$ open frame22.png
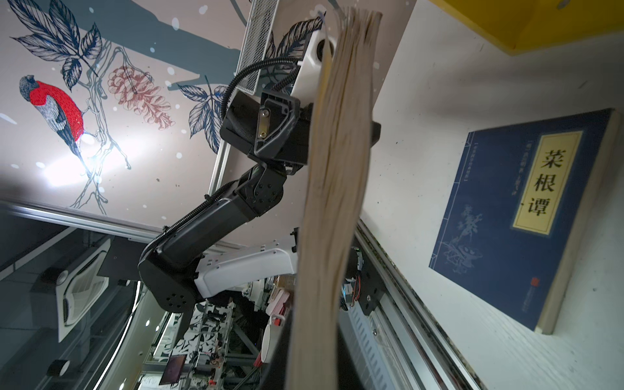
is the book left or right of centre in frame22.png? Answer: Right.
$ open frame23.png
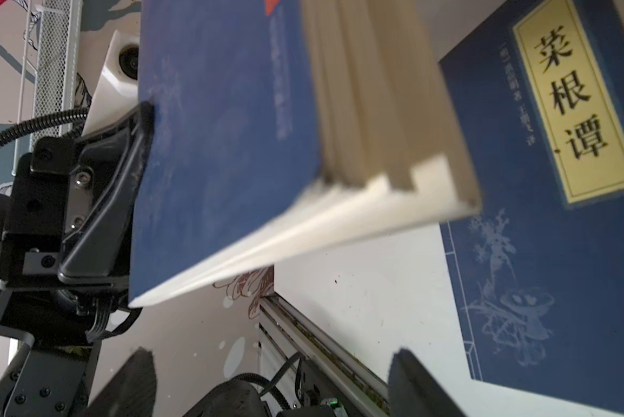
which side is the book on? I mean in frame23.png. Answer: Right.
